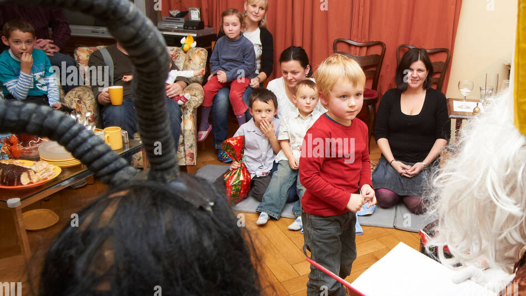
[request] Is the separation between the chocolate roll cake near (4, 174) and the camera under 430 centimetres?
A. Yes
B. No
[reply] A. Yes
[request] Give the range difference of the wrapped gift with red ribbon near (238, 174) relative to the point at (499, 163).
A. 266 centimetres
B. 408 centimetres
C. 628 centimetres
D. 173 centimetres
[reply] D. 173 centimetres
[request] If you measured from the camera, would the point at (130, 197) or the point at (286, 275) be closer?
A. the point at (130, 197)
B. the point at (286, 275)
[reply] A. the point at (130, 197)
